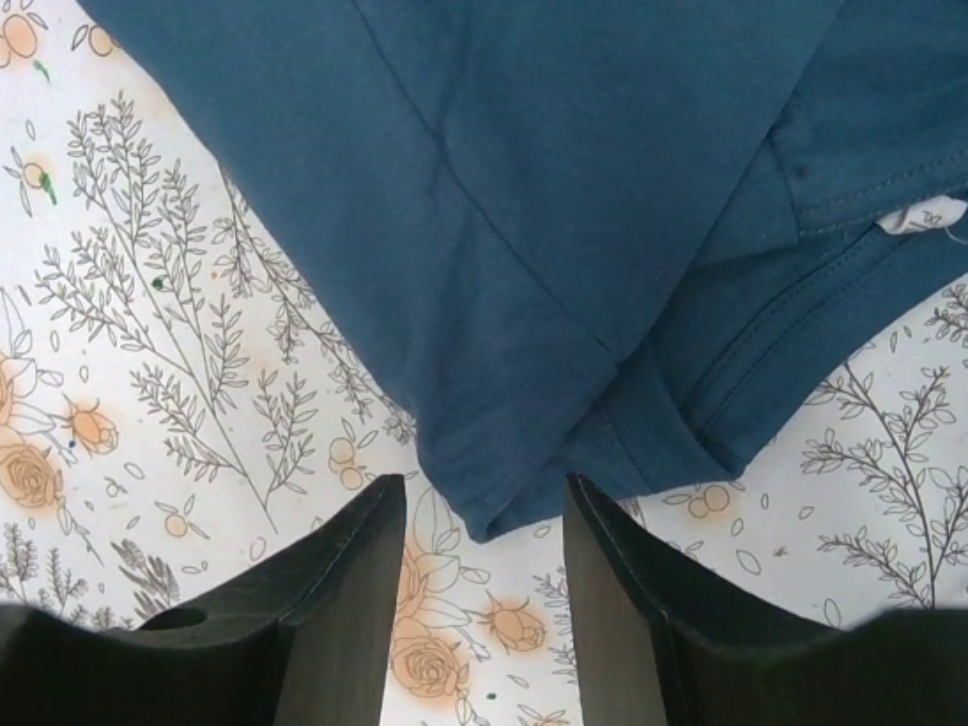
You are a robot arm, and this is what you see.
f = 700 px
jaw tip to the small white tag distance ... 13.8 centimetres
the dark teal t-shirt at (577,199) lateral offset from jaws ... right 2.5 centimetres
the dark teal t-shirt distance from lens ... 19.2 centimetres
